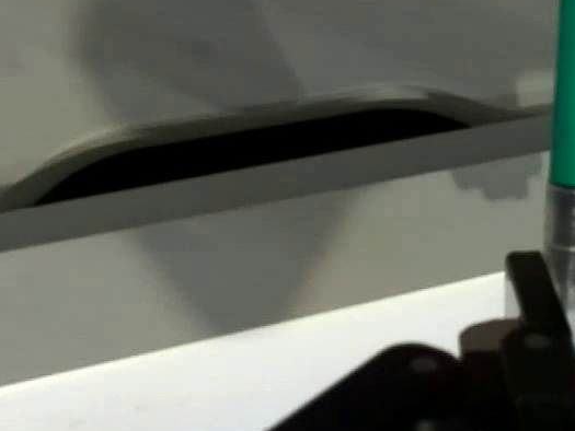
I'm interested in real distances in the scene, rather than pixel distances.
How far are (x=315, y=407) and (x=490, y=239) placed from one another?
0.395ft

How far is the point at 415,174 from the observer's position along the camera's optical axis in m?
0.23

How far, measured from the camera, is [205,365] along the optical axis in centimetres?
22.8

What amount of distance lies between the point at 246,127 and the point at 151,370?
0.08 metres

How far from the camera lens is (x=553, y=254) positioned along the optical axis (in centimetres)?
15.8

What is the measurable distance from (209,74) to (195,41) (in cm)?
1.3

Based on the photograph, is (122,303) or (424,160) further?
(424,160)

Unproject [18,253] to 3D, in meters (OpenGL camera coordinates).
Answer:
(-0.064, -0.009, -0.210)

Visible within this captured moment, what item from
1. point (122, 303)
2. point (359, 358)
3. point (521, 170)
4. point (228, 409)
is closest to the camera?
point (122, 303)

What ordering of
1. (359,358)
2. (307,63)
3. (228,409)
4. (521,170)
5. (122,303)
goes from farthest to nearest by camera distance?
(228,409)
(359,358)
(307,63)
(521,170)
(122,303)

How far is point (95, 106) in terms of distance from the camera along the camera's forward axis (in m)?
0.24

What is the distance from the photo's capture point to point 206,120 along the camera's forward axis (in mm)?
243

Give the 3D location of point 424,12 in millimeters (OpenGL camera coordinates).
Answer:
(45, 67, -260)

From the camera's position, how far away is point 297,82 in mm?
247

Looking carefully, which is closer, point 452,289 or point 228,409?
point 452,289

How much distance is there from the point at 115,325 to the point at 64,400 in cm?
3.5

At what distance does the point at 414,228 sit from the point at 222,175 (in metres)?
0.06

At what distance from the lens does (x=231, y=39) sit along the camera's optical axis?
0.25 metres

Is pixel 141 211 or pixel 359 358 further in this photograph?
pixel 359 358

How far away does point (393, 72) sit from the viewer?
251 millimetres

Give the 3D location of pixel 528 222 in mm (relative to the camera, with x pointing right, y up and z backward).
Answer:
(68, -2, -220)

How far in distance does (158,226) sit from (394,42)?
9.7 cm

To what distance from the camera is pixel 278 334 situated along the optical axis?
0.704ft
